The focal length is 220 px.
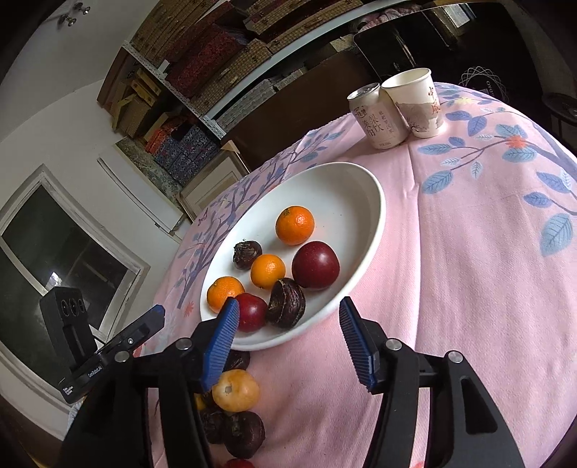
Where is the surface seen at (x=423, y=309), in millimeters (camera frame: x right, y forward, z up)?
(92, 129, -44)

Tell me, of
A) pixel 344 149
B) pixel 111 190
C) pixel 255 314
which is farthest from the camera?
pixel 111 190

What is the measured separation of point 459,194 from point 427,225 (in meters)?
0.046

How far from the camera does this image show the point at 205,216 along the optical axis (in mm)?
688

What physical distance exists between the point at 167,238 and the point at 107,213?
49.3cm

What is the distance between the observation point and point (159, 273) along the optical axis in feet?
4.300

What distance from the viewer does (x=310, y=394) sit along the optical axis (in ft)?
0.467

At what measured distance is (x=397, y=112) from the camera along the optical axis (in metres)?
0.240

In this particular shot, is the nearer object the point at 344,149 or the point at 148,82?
the point at 344,149

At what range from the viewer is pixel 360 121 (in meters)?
0.270

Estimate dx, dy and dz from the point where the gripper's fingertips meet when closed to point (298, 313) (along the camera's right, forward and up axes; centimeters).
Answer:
(0.6, 4.2, -1.8)

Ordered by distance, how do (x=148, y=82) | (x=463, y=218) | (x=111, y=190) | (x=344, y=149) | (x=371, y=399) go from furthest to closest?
1. (x=111, y=190)
2. (x=148, y=82)
3. (x=344, y=149)
4. (x=463, y=218)
5. (x=371, y=399)

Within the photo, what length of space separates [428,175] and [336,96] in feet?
3.085

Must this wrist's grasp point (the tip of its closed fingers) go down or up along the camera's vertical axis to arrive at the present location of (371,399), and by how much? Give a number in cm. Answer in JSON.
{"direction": "down", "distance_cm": 6.3}

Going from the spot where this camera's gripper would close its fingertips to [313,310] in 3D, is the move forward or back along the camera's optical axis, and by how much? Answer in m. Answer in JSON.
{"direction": "forward", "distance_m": 0.053}

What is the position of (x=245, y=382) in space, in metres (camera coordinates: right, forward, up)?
(-0.038, 0.161, -0.117)

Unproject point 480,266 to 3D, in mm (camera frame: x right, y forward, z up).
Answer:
(131, 111, -14)

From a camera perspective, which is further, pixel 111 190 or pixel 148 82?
pixel 111 190

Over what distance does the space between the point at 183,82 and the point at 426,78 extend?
118.8 centimetres

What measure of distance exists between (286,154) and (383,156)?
29.4 cm

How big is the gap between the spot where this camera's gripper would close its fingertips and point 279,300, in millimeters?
54

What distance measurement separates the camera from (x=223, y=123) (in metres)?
1.135

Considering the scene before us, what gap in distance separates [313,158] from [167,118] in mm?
1486

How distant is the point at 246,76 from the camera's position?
880 millimetres

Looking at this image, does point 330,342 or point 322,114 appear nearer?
point 330,342

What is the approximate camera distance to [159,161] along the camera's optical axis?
1.417 meters

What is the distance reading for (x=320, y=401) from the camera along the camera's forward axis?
13.4 cm
